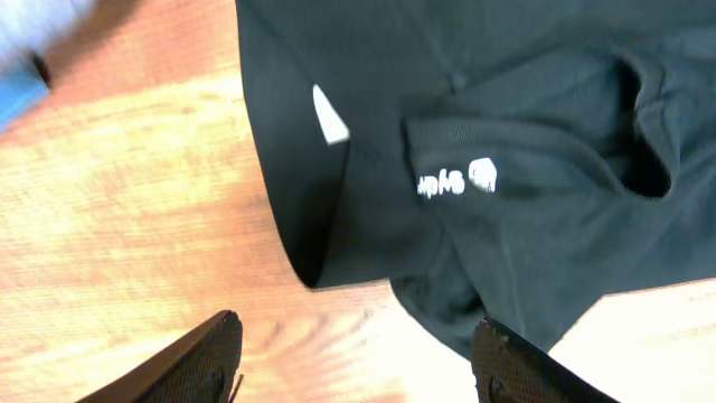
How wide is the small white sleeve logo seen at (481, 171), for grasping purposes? 1.5 cm
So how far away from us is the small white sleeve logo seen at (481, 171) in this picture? 20.4 cm
